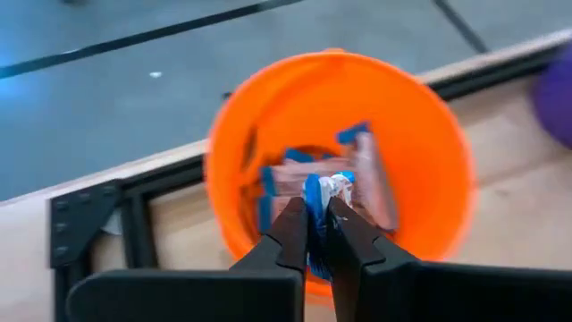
Between the spot at pixel (450, 225) and the slim blue-and-white bar located at (315, 207), how far is it? No need to be exact. Say it as you would aloud.
=> ninety-seven millimetres
Between the spot at pixel (415, 21) and the spot at pixel (58, 19), how far is it? No need to be exact. Say it as you would aloud.
=> one thousand nine hundred ninety-nine millimetres
Between the spot at pixel (196, 36) and the spot at pixel (378, 38), how far is it? No need to be exact. Say it as you would aloud.
=> nine hundred sixty-nine millimetres
Between the spot at pixel (308, 103) and the spot at pixel (436, 236), how far is it? No need to be exact. Say it as you would aloud.
=> one hundred twenty-six millimetres
Out of the spot at pixel (415, 21) and the spot at pixel (308, 103), which one is the farther away?
=> the spot at pixel (415, 21)
